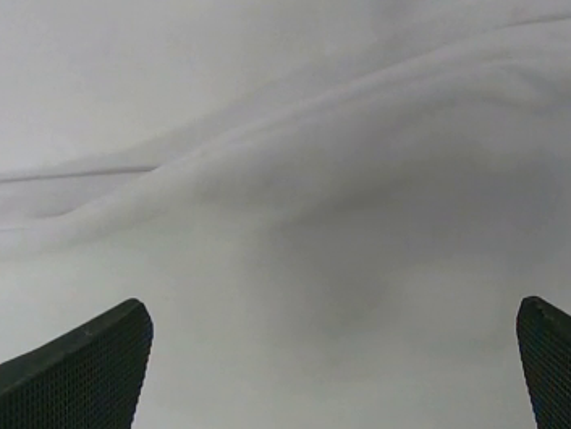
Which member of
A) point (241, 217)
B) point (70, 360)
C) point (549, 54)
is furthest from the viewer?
point (241, 217)

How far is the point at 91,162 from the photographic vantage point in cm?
19.6

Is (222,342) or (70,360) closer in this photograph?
(70,360)

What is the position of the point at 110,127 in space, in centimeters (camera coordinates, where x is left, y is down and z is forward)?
(5.0, -2.5, 19.0)

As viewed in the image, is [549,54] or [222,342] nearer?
[549,54]

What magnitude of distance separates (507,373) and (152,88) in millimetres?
129

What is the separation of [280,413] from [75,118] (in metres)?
0.111

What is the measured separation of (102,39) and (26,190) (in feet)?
0.185

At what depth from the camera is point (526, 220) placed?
0.161 metres

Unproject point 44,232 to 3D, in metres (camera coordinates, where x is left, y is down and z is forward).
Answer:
(0.076, 0.006, 0.210)

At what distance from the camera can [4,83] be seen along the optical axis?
196 mm

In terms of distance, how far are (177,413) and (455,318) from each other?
0.103 meters

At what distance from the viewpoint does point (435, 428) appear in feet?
0.624

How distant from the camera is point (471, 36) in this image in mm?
150

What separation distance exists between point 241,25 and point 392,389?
0.113m

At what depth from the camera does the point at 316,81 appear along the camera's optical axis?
16.6cm

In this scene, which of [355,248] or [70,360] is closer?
[70,360]

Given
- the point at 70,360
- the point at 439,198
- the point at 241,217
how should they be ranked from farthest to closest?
the point at 241,217 → the point at 439,198 → the point at 70,360

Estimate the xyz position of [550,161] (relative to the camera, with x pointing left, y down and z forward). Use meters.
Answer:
(-0.067, -0.013, 0.154)

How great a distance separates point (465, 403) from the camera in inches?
7.26

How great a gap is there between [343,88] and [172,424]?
13.1 cm

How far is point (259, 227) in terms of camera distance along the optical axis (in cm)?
18.5

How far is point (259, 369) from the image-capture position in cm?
20.3
